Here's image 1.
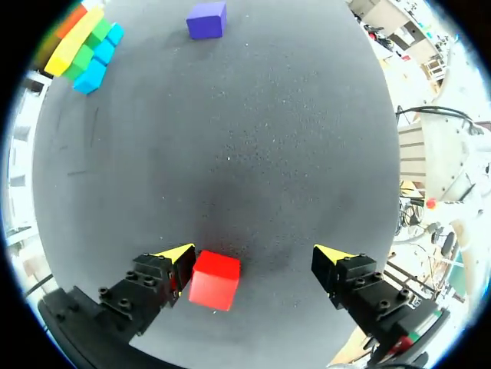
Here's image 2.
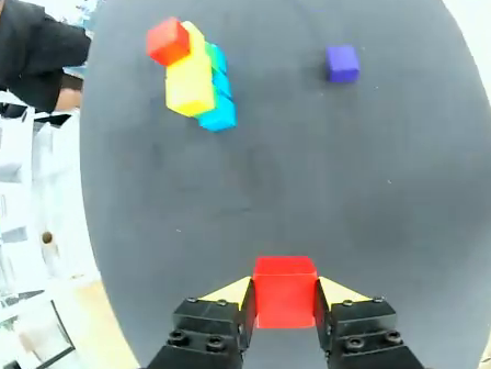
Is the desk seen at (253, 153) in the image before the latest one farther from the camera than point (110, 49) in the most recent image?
No.
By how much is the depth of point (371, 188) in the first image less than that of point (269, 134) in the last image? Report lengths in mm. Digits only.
133
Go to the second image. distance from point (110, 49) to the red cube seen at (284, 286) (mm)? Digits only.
514
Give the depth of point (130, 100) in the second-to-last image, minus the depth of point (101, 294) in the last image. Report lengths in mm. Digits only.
-1293
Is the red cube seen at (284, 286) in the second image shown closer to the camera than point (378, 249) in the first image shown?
Yes.
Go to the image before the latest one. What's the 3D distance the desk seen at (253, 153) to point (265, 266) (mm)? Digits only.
85
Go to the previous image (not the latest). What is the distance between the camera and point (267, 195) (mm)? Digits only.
112
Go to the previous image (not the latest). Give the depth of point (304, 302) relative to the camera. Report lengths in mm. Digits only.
121
